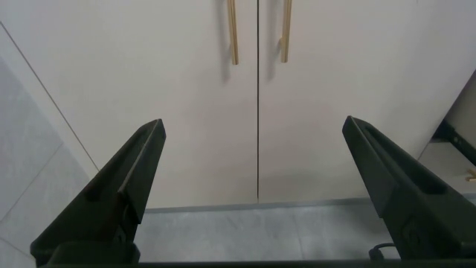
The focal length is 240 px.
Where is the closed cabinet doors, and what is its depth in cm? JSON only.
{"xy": [335, 112], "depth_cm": 54.7}
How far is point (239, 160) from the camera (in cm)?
63.9
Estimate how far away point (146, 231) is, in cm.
75.5
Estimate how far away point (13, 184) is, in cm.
40.9
